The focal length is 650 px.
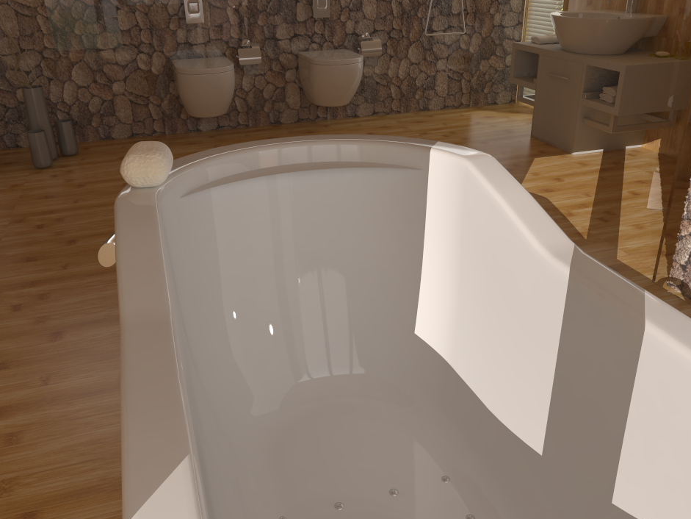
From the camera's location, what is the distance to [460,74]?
16.8 feet

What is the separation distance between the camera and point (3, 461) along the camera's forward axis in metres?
1.62

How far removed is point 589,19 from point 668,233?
188 centimetres

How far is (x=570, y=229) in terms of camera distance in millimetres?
2921

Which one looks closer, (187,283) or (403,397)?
(187,283)

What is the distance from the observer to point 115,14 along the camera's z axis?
422cm

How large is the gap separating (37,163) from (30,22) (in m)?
0.94

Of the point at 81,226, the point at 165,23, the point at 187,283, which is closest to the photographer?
the point at 187,283

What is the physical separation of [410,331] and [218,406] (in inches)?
21.4

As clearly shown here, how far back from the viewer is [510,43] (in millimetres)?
5145

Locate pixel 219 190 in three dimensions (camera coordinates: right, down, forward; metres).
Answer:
(-0.31, -0.17, 1.60)

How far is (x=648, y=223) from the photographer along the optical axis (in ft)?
9.73

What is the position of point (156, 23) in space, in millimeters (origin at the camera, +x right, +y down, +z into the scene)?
(-1253, -1555, 4310)

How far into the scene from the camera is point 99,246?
2.84 meters

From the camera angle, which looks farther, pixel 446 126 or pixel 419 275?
pixel 446 126

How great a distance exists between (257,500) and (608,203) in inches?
97.4

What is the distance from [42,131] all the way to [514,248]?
133 inches

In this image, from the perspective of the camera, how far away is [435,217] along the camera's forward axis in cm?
164

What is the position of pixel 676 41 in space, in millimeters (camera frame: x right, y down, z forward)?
(1830, -1203, 3624)

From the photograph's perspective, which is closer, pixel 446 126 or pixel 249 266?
pixel 249 266

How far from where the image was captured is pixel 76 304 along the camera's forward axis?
236 cm

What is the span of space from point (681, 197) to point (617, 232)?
2.08 ft

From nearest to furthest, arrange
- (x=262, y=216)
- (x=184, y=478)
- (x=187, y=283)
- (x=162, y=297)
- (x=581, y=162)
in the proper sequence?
1. (x=184, y=478)
2. (x=162, y=297)
3. (x=187, y=283)
4. (x=262, y=216)
5. (x=581, y=162)
